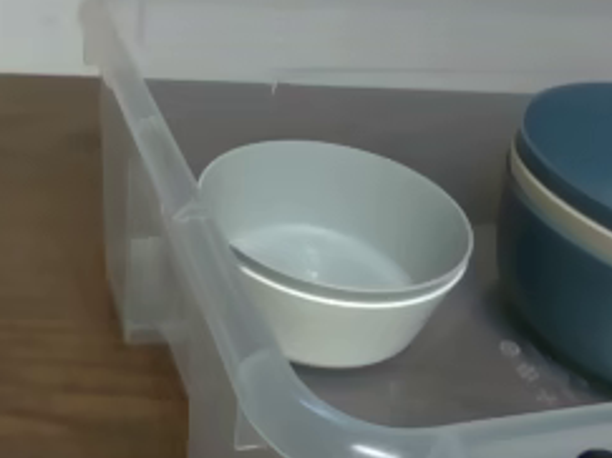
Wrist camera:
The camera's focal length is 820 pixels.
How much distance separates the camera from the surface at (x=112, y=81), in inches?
11.0

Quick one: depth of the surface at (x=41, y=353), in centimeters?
34.3

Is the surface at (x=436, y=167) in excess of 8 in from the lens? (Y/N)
Y

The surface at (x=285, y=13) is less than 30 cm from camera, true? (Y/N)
N

